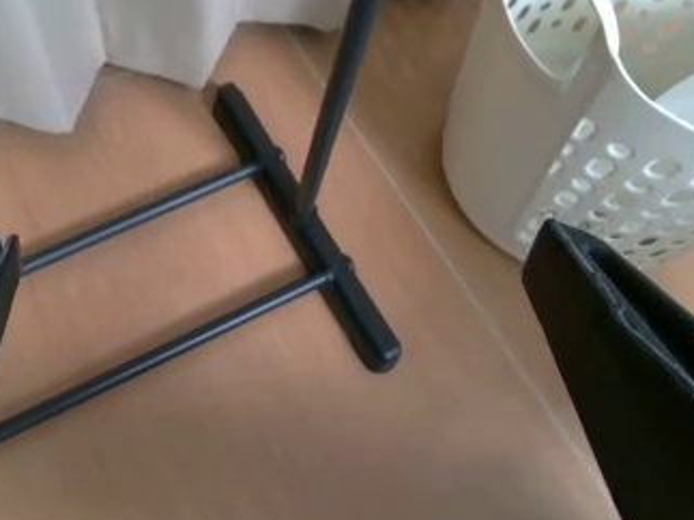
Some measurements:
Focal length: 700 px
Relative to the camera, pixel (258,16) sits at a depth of 37 in.
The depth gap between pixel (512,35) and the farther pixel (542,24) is 11 in.
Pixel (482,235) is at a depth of 36 in.
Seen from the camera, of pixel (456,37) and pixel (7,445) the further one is pixel (456,37).
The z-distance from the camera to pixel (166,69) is 34 in.
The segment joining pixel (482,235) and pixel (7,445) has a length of 24 in.
